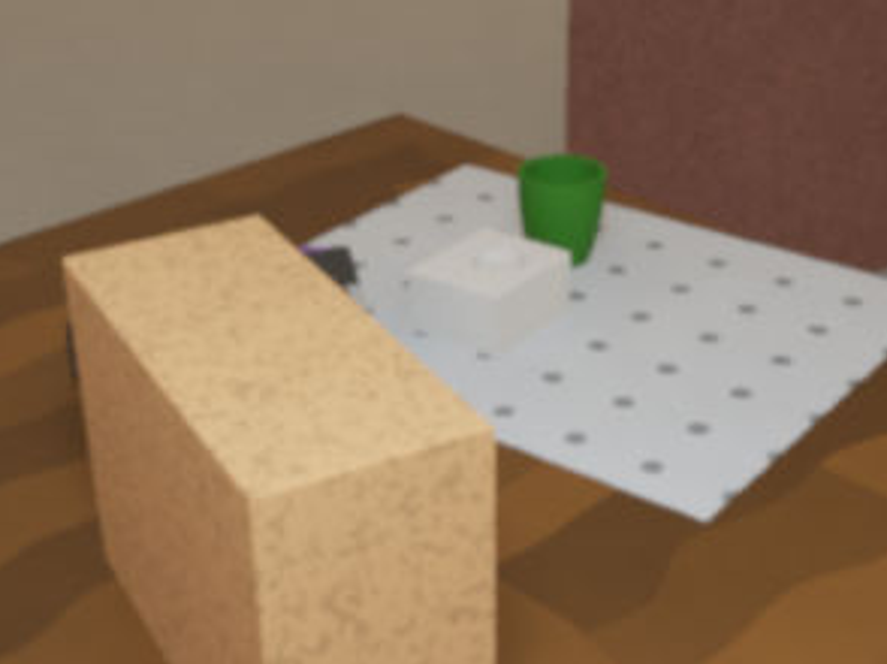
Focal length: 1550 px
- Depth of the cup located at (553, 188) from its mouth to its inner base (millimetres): 56 millimeters
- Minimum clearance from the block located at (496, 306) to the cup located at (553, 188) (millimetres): 32 millimeters
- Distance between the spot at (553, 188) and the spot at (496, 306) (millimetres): 117 millimeters
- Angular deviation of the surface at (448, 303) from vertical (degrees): 1 degree
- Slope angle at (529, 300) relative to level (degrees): 89 degrees
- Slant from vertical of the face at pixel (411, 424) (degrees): 90 degrees
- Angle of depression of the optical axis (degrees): 28 degrees
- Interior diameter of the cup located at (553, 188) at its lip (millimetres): 48 millimeters
